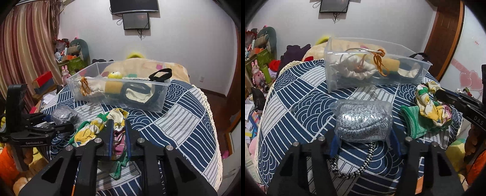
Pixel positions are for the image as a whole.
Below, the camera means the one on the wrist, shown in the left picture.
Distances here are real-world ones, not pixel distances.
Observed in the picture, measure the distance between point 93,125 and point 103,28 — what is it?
5.532 ft

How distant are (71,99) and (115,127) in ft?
0.779

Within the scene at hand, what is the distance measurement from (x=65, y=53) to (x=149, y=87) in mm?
1866

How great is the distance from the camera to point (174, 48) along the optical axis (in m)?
1.074

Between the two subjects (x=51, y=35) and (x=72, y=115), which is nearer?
(x=72, y=115)

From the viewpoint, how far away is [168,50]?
3.750 ft

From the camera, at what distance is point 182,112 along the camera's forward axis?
15.8 cm

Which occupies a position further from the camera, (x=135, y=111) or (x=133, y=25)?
(x=133, y=25)

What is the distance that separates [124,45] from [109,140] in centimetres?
157.2

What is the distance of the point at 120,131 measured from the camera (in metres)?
0.109

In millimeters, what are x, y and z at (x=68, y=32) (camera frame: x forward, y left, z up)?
(1389, 1062, 1460)

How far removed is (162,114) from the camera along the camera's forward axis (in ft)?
0.585

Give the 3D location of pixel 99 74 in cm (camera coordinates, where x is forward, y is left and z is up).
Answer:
(36.7, 7.2, 10.4)

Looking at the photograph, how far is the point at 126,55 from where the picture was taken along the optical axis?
1435 millimetres

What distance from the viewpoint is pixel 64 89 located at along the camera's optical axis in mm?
373

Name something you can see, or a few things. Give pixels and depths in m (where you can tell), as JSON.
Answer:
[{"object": "clear plastic bin", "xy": [84, 96]}, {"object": "floral cloth", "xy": [96, 128], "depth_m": 0.129}]

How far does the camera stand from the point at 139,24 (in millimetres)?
989

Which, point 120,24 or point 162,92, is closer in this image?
point 162,92
